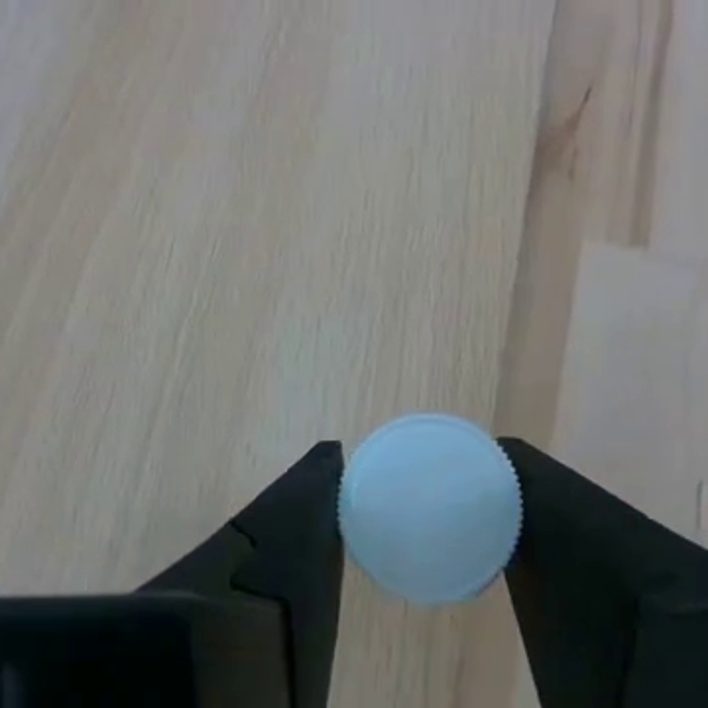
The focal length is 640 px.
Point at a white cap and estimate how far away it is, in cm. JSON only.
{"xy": [431, 488], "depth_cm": 9.3}
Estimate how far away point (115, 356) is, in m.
0.163
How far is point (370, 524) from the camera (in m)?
0.093
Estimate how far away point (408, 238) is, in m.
0.163
